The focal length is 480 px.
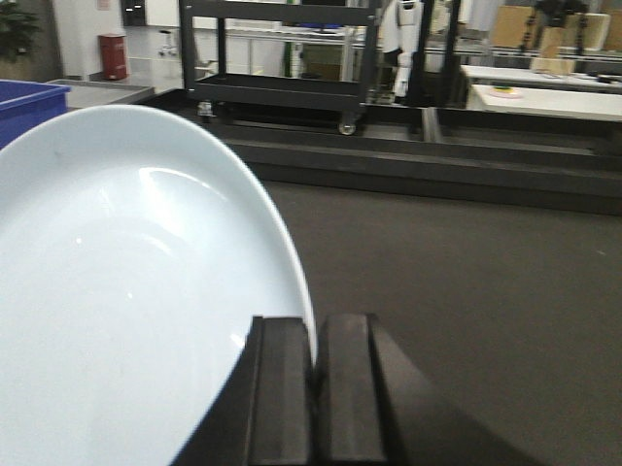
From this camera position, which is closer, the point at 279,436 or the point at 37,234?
the point at 279,436

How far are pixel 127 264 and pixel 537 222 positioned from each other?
0.907m

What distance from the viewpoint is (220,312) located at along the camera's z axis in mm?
171

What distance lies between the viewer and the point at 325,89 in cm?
185.2

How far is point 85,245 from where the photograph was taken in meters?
0.190

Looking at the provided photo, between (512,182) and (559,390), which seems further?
(512,182)

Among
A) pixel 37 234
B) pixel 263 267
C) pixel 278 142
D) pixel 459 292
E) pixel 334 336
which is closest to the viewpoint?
pixel 334 336

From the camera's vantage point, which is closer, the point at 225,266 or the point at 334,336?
the point at 334,336

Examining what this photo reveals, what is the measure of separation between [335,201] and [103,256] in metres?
0.817

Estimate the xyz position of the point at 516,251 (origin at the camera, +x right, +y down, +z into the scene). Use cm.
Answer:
(35.4, 6.0, 83.0)

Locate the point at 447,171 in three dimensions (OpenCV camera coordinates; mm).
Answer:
(284, -95, 998)

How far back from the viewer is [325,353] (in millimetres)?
99

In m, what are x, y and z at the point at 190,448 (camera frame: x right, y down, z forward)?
(-0.018, 0.035, 0.073)

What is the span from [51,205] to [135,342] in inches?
2.68

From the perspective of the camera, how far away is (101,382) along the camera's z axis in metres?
0.174

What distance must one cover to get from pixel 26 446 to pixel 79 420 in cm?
2.1

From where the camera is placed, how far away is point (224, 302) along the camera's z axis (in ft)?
0.562

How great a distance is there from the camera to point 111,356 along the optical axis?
0.576 feet

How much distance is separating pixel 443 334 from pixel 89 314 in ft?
1.727

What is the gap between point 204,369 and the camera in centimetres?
16.7

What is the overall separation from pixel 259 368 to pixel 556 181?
1018 mm

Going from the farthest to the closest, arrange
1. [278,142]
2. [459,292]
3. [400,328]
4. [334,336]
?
1. [278,142]
2. [459,292]
3. [400,328]
4. [334,336]

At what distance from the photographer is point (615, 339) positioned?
629mm
